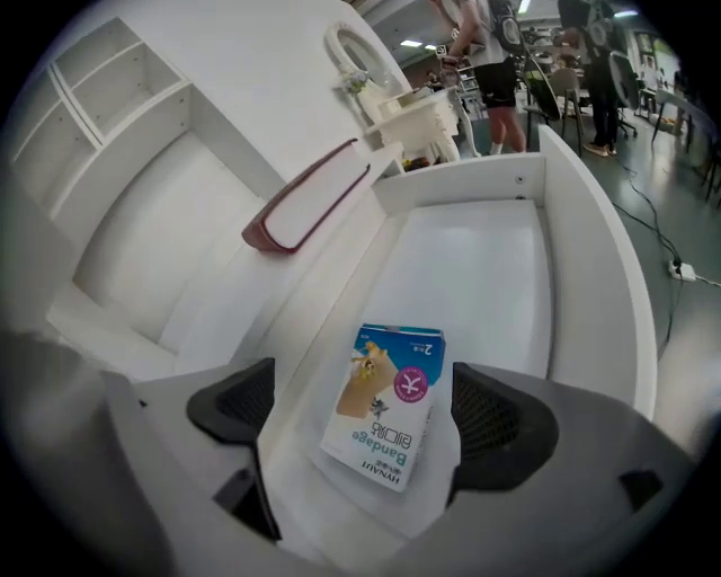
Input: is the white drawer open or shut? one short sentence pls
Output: The drawer is open.
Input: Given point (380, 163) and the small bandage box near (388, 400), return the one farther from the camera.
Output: Point (380, 163) is the more distant one.
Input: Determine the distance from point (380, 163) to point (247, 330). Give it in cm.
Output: Around 26.3 cm, point to point.
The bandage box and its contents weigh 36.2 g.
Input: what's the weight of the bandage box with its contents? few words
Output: 36.2 g
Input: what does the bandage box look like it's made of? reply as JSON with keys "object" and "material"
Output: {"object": "bandage box", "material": "cardboard"}
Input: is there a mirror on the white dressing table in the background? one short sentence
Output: Yes, there's a mirror with a white frame on it.
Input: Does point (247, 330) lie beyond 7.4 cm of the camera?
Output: yes
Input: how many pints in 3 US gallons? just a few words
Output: 24 US pints
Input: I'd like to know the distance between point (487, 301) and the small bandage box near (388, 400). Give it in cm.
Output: Looks like 13.4 cm.
